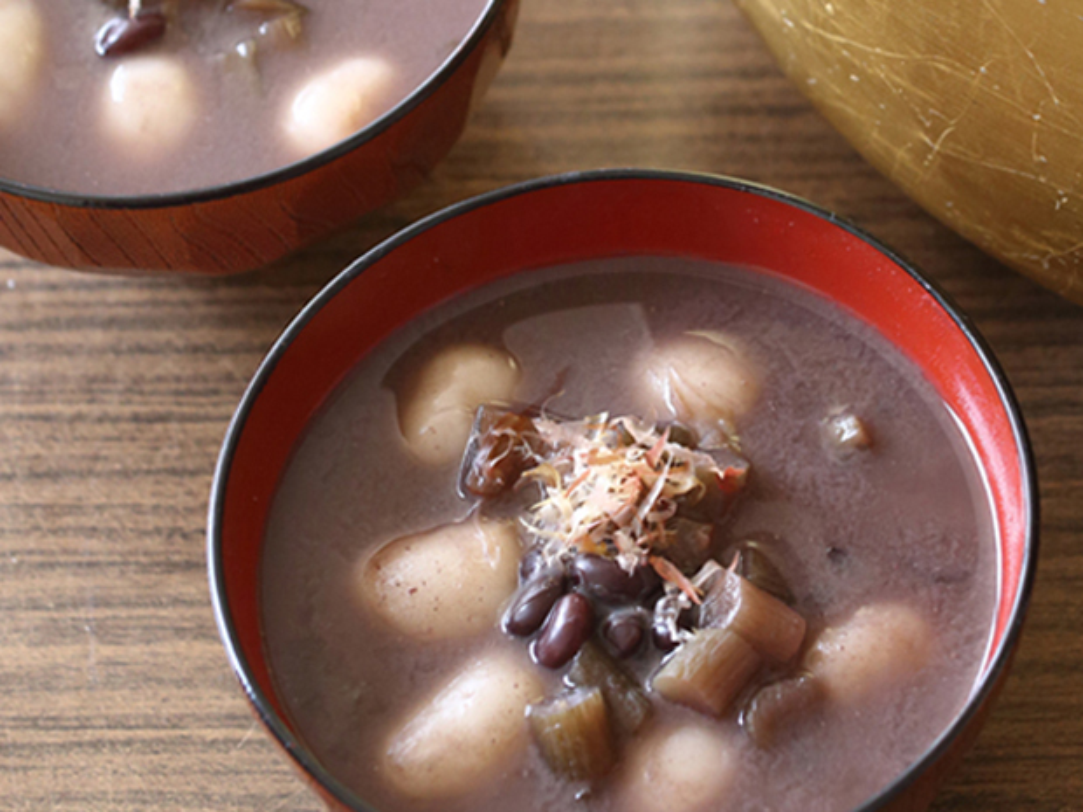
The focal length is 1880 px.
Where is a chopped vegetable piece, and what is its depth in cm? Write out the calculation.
Location: (708, 671)
Opposite edges: (659, 692), (755, 650)
Span in the image = √((755 − 659)² + (692 − 650)²) = 105 px
Real span ≈ 1.5 cm
Depth = focal length × real span / span in the image = 1880 × 1.5 / 105 = 26.9 cm
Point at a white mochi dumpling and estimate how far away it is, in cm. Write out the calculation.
Location: (444, 578)
Opposite edges: (364, 603), (519, 556)
Span in the image = √((519 − 364)² + (603 − 556)²) = 162 px
Real span ≈ 2.4 cm
Depth = focal length × real span / span in the image = 1880 × 2.4 / 162 = 27.9 cm
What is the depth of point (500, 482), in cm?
28.5
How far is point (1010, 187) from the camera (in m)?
0.29
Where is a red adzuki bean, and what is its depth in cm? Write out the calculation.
Location: (563, 631)
Opposite edges: (544, 664), (584, 598)
Span in the image = √((584 − 544)² + (664 − 598)²) = 77 px
Real span ≈ 1.1 cm
Depth = focal length × real span / span in the image = 1880 × 1.1 / 77 = 26.9 cm
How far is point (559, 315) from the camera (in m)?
0.31
